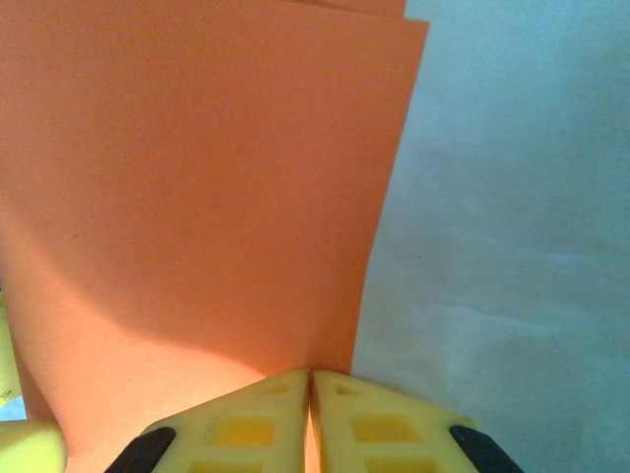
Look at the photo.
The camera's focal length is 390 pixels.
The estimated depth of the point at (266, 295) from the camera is 8.6 cm.
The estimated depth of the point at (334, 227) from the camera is 7.6 cm.
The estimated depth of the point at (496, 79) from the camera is 5.6 cm.
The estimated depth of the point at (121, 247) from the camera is 10.1 cm.
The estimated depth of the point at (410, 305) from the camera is 7.3 cm.
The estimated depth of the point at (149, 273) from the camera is 10.0 cm.
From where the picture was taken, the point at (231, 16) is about 7.1 cm away.
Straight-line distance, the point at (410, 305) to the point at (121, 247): 7.5 cm.
